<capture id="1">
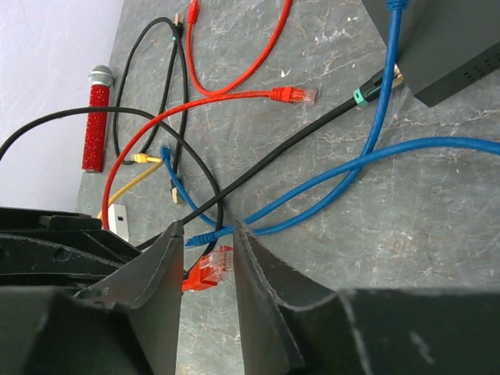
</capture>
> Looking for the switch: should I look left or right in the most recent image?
Right.
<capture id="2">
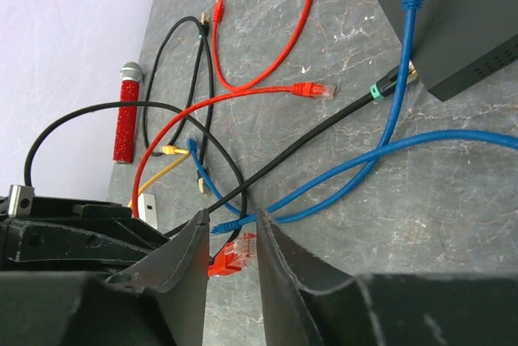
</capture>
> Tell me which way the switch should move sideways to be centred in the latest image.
Left.
